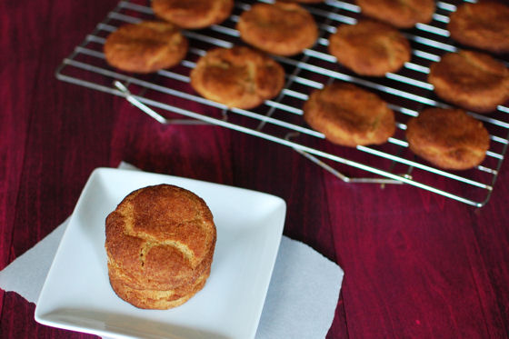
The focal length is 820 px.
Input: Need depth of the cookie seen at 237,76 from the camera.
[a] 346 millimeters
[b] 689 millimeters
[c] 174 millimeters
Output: [b] 689 millimeters
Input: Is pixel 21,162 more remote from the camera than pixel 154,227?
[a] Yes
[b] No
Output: [a] Yes
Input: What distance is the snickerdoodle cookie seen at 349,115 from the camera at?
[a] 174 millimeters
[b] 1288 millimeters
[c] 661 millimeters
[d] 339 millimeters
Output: [c] 661 millimeters
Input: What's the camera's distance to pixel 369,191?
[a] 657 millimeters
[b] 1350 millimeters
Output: [a] 657 millimeters
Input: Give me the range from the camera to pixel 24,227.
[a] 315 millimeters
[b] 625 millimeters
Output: [b] 625 millimeters
